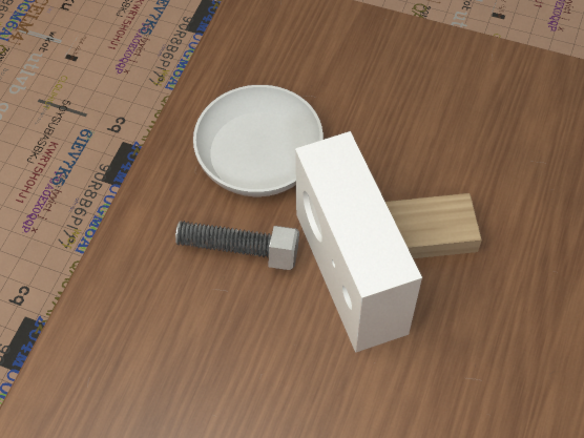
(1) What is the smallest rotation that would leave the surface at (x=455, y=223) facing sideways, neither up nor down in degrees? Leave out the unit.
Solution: 90
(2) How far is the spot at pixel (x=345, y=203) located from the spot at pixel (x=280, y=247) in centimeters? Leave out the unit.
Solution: 7.8
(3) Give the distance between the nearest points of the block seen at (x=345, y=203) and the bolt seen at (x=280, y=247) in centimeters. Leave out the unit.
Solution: 0.6
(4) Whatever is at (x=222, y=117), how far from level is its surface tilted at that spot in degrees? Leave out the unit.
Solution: 57
